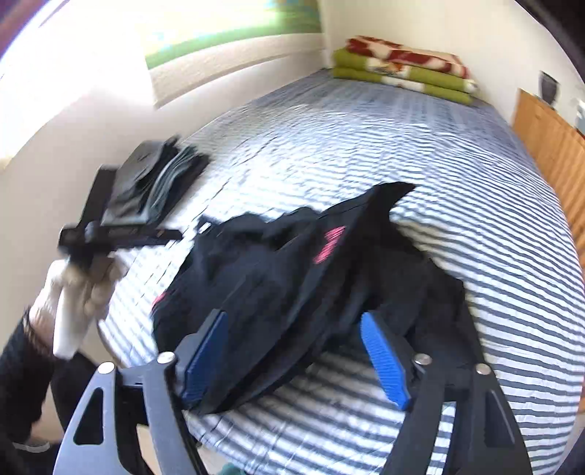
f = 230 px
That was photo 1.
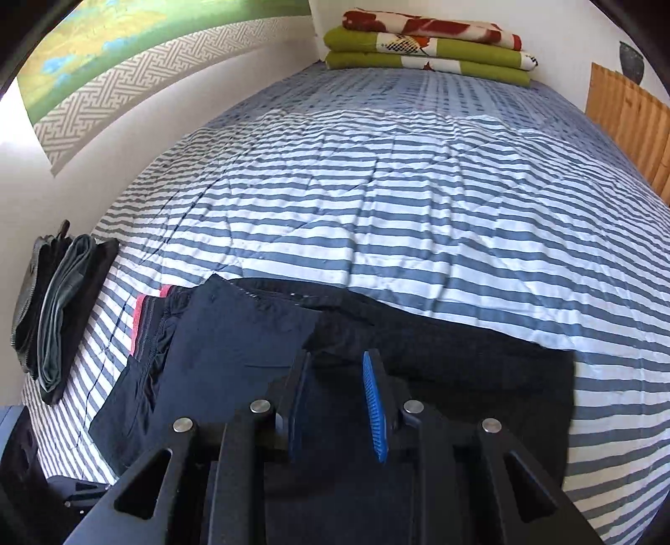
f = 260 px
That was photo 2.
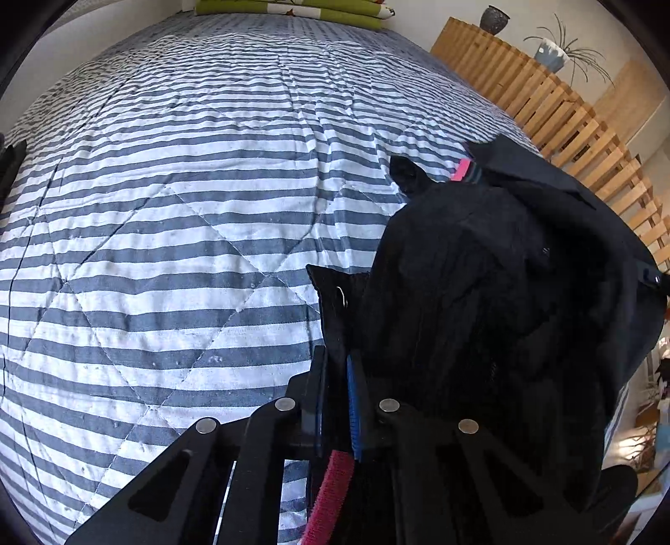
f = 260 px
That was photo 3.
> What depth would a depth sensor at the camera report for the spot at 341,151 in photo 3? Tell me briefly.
0.208m.
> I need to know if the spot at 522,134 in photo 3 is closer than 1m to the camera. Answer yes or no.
yes
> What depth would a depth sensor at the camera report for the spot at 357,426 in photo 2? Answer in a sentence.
It's about 0.126m away.
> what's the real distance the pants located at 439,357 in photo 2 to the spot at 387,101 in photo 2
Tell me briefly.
Estimated: 0.565m.
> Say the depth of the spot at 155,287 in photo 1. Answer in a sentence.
I'd estimate 0.364m.
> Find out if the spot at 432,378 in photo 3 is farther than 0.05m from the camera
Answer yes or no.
yes
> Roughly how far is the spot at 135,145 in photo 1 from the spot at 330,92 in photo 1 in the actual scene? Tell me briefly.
About 0.910m, straight-line.
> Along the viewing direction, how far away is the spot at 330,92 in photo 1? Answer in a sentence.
I'd estimate 0.904m.
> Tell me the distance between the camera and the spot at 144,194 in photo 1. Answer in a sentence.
It's 0.441m away.
